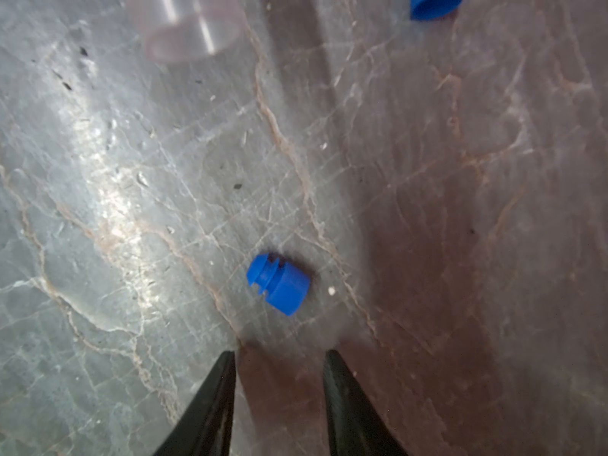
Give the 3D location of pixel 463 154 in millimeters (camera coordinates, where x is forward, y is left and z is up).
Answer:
(110, -63, 27)

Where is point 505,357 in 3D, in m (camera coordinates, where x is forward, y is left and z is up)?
(0.133, -0.094, -0.056)

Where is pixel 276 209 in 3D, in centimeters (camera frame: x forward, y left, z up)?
(9.7, 1.1, 0.7)

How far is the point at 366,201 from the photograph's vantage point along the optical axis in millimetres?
104

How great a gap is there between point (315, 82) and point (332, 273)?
0.068 metres

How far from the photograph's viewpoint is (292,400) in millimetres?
112

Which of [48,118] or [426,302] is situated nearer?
[48,118]

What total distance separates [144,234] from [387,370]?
115 millimetres

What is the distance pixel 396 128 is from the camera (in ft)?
0.334

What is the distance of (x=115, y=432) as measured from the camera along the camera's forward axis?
9.8 cm

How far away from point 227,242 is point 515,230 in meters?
0.123

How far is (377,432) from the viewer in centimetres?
6.6

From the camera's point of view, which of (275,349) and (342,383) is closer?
(342,383)

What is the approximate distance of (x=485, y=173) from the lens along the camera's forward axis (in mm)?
113

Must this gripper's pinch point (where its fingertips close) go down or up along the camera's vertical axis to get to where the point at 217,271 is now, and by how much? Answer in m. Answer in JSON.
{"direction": "up", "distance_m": 0.034}

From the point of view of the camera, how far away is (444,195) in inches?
4.38

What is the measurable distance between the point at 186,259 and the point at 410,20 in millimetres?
116

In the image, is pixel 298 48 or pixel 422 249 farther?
pixel 422 249

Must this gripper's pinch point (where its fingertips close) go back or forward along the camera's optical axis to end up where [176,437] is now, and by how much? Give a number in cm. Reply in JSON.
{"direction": "back", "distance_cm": 3.8}

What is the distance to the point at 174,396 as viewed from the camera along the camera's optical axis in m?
0.101

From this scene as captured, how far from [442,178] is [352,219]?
0.040m

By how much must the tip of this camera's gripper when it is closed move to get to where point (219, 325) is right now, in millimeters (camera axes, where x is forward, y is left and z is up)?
(4, 24, 13)

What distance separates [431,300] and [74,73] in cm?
15.6

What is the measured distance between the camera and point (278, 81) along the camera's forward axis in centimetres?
8.9

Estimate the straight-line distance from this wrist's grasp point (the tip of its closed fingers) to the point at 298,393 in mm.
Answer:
25
